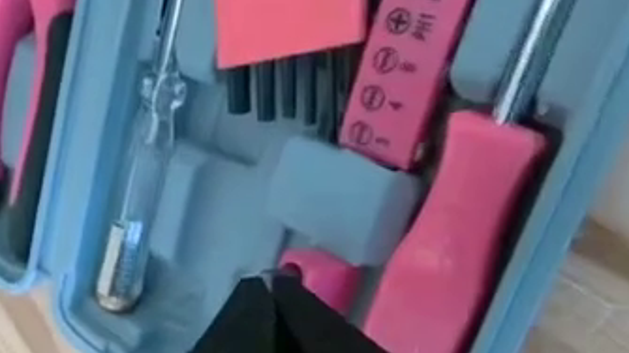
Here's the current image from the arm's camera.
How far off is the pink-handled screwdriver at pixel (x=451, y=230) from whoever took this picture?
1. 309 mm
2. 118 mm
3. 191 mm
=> 2.
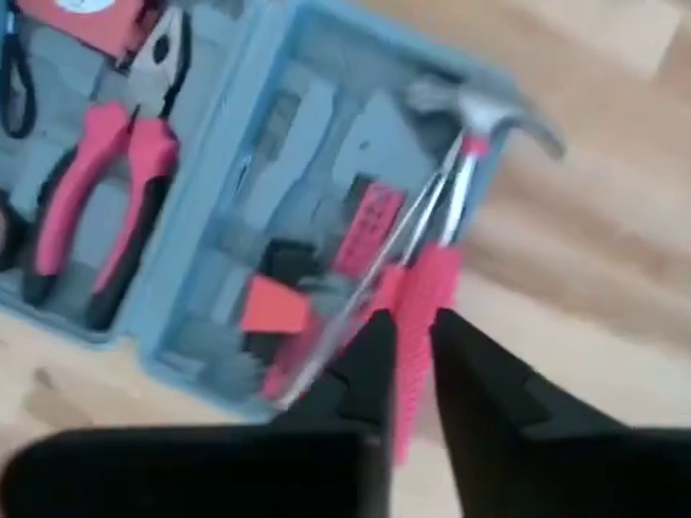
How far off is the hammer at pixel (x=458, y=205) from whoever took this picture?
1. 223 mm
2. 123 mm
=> 1.
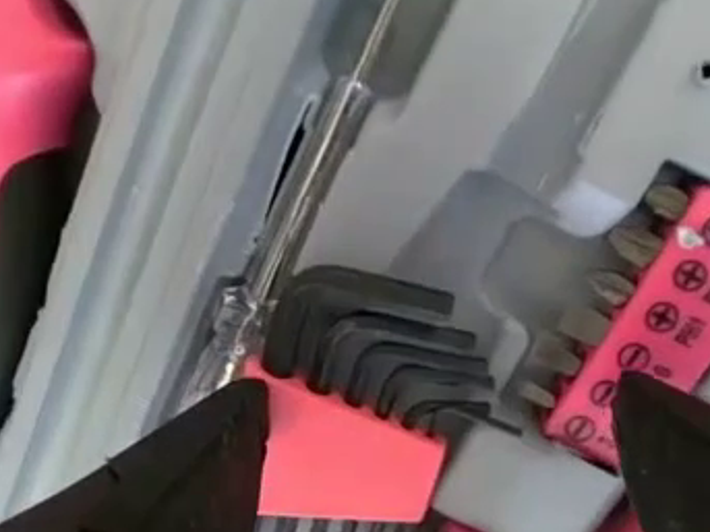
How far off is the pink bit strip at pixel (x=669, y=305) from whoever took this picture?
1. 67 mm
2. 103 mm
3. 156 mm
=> 2.
